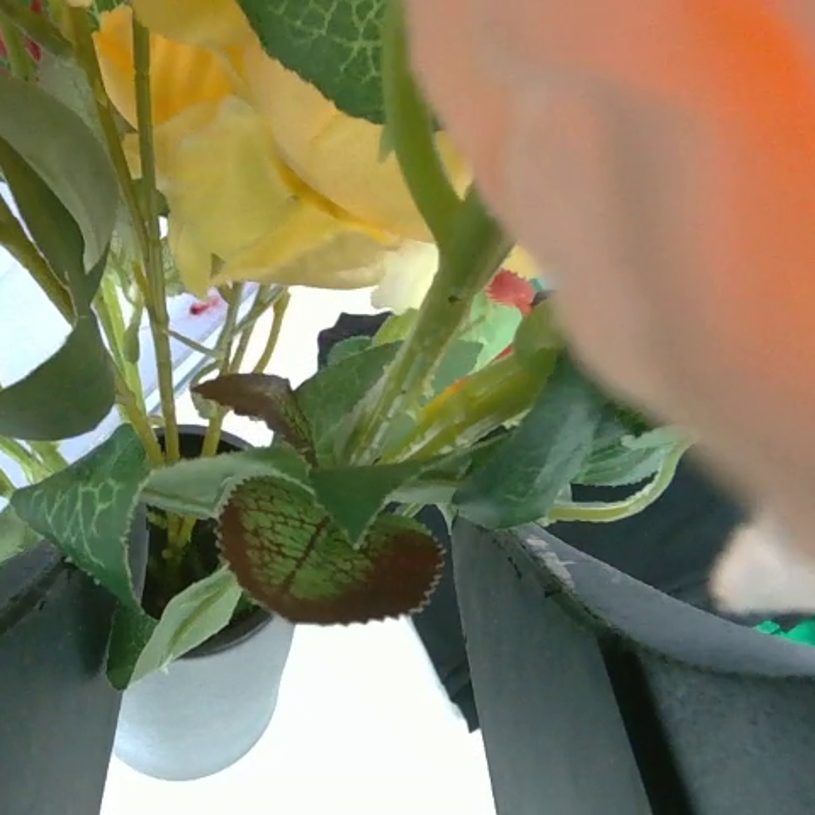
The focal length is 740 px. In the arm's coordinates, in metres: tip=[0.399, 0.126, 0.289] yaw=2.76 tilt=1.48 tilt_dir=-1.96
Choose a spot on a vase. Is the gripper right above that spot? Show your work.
Vase: pixel (197, 712)
Where the gripper would land: (243, 715)
Offset right in the image ≈ -0.019 m
Offset up in the image ≈ -0.004 m
Image right, in the arm's axes = (cos(yaw), sin(yaw)) = (cos(2.76), sin(2.76)) = (-0.928, 0.372)
Image up, in the arm's axes = (-sin(yaw), cos(yaw)) = (-0.372, -0.928)
Move = offset right · image right + offset up · image up = -0.019 · (-0.928, 0.372) + (-0.004) · (-0.372, -0.928) = (0.019, -0.003) m
Target = tip + move = (0.399, 0.126) + (0.019, -0.003) = (0.418, 0.123) m
Distance to move = √(0.019² + (-0.003)²) = 0.019 m
Lined up (within 0.02 m)? 0.019 < 0.02, so yes
